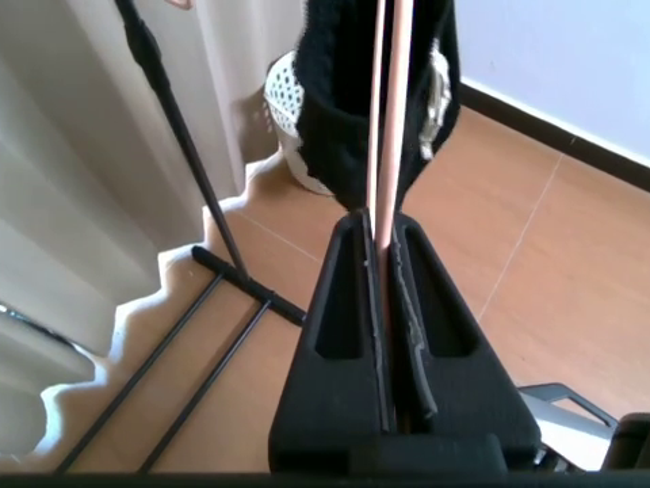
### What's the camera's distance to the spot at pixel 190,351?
Around 1.23 metres.

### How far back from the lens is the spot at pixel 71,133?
Around 0.89 metres.

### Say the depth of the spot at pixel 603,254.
Around 1.31 metres.

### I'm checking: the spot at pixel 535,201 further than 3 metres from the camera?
Nope.

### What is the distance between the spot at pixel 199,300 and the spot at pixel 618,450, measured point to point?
Around 1.10 metres.

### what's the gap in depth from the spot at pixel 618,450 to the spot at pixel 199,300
Around 0.90 metres.

